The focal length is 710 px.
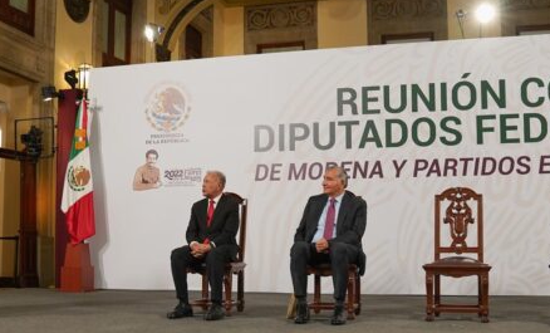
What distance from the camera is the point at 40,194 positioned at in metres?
8.52

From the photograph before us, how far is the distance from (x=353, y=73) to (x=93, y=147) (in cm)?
264

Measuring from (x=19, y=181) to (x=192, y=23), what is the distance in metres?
4.71

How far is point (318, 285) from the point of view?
4.72 m

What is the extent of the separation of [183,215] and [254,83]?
1.40 m

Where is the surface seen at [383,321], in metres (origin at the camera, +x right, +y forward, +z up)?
(0.67, 4.40, -0.96)

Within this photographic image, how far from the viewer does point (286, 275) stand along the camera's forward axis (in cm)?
640

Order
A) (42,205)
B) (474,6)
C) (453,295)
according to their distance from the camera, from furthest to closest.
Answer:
(474,6)
(42,205)
(453,295)

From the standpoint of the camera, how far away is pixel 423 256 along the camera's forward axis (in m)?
6.09

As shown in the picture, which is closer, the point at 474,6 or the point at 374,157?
the point at 374,157

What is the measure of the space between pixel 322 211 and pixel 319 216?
0.12 ft

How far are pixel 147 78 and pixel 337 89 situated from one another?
73.4 inches

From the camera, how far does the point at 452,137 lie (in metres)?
6.12

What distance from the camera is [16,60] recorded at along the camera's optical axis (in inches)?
310

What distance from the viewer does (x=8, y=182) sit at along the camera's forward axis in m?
8.76

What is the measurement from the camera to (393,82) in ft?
20.6

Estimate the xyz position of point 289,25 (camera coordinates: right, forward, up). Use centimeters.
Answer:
(25, 1228, 244)

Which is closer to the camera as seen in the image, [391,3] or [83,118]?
[83,118]

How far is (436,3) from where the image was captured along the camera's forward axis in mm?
11667

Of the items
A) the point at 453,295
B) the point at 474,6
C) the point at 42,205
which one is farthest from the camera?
the point at 474,6

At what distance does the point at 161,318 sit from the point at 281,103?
260 cm

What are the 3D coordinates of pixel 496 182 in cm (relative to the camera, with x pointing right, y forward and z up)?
(190, 601, -14)

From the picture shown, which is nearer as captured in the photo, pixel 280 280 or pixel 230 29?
pixel 280 280
